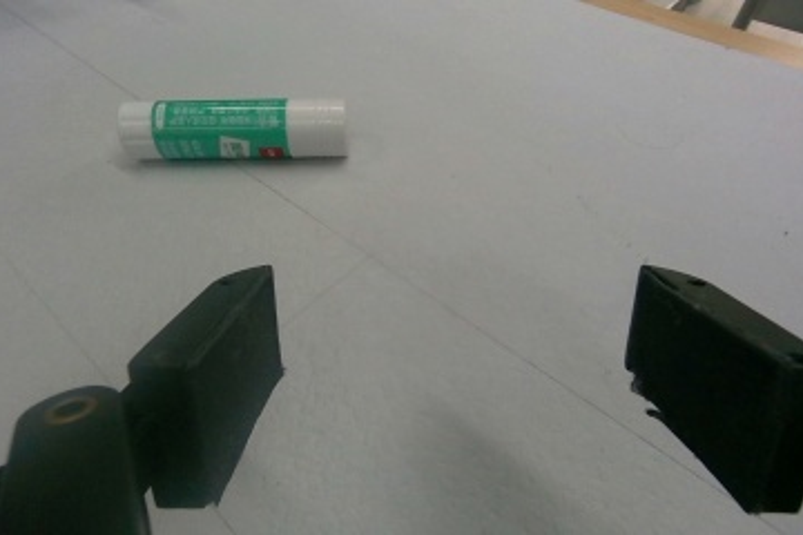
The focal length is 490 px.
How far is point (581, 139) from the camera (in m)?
0.245
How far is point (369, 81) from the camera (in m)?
0.274
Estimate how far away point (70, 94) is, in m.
0.254
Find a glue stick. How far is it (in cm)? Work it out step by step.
Pixel: (262, 128)
Edges: (119, 130), (344, 127)
Apparent span = √((344 − 119)² + (130 − 127)²) = 225 px
Actual span ≈ 9.5 cm
Distance from the camera = focal length × actual span ÷ apparent span = 490 × 9.5 ÷ 225 = 20.7 cm
